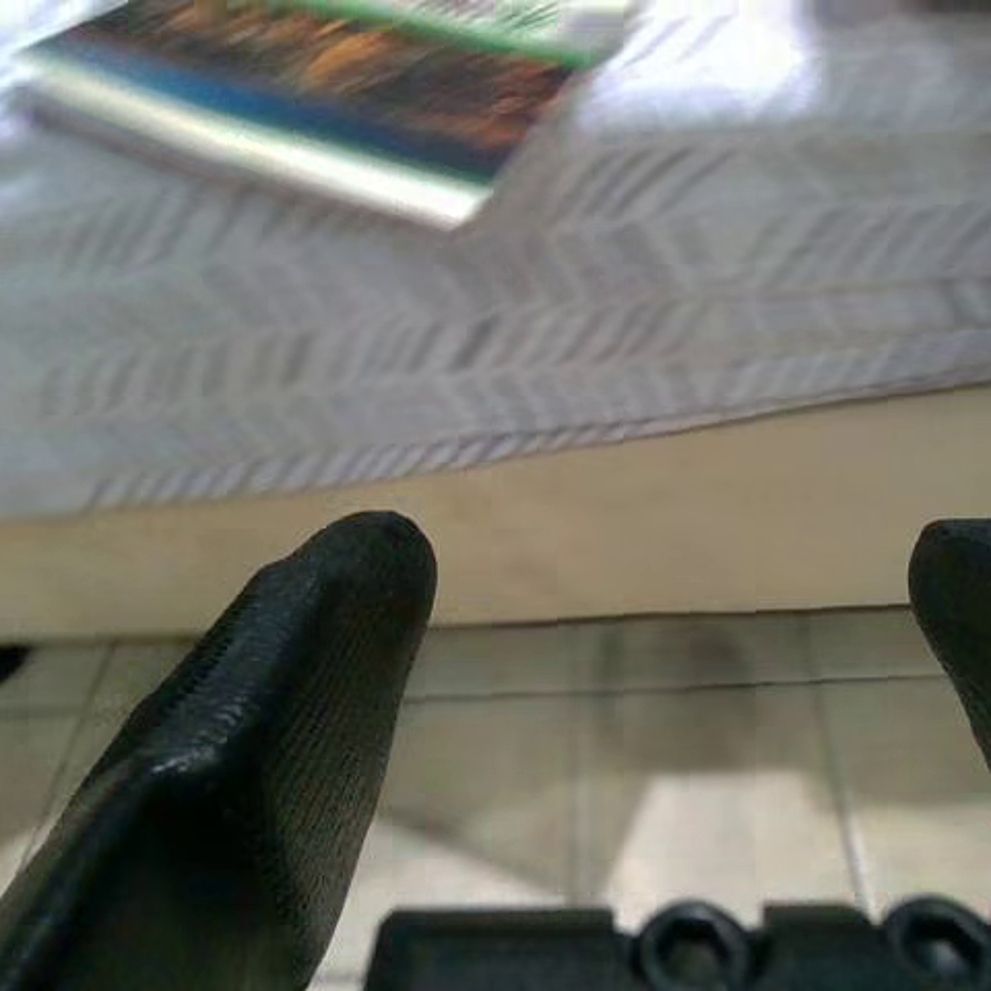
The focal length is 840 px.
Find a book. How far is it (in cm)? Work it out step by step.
Pixel: (312, 83)
Edges: (42, 113), (539, 113)
Size in pixels = 539 - 42 = 497 px
Real size ≈ 20.0 cm
Depth = focal length · real size / size in pixels = 840 · 20.0 / 497 = 33.8 cm
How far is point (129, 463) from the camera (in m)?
0.431
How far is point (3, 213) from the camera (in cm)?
34.5
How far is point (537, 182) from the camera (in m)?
0.339
